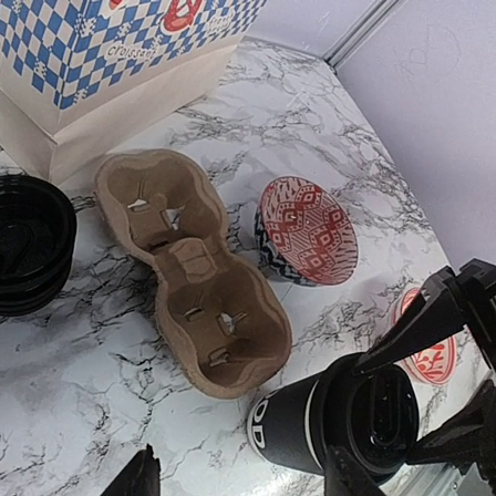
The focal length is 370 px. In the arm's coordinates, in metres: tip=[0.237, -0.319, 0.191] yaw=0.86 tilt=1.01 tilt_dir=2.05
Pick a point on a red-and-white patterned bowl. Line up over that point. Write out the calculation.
Red-and-white patterned bowl: pixel (303, 233)
Going straight down, the gripper lands at: (112, 452)
Offset right in the image ≈ 0.176 m
Offset up in the image ≈ 0.227 m
Image right, in the arm's axes = (cos(yaw), sin(yaw)) = (cos(0.86), sin(0.86)) = (0.652, 0.758)
Image up, in the arm's axes = (-sin(yaw), cos(yaw)) = (-0.758, 0.652)
Move = offset right × image right + offset up × image up = 0.176 × (0.652, 0.758) + 0.227 × (-0.758, 0.652) = (-0.057, 0.281) m
Target = tip + move = (0.237, -0.319) + (-0.057, 0.281) = (0.180, -0.038) m
Length of the move = √((-0.057)² + 0.281²) = 0.287 m
Lined up before moving (within 0.02 m)? 0.287 ≥ 0.02, so no
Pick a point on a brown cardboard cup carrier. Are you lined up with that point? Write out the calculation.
Brown cardboard cup carrier: pixel (193, 277)
Going straight down, the gripper lands at: (112, 452)
Offset right in the image ≈ 0.041 m
Offset up in the image ≈ 0.130 m
Image right, in the arm's axes = (cos(yaw), sin(yaw)) = (cos(0.86), sin(0.86)) = (0.652, 0.758)
Image up, in the arm's axes = (-sin(yaw), cos(yaw)) = (-0.758, 0.652)
Move = offset right × image right + offset up × image up = 0.041 × (0.652, 0.758) + 0.130 × (-0.758, 0.652) = (-0.072, 0.116) m
Target = tip + move = (0.237, -0.319) + (-0.072, 0.116) = (0.165, -0.203) m
Length of the move = √((-0.072)² + 0.116²) = 0.137 m
Lined up (within 0.02 m)? 0.137 ≥ 0.02, so no
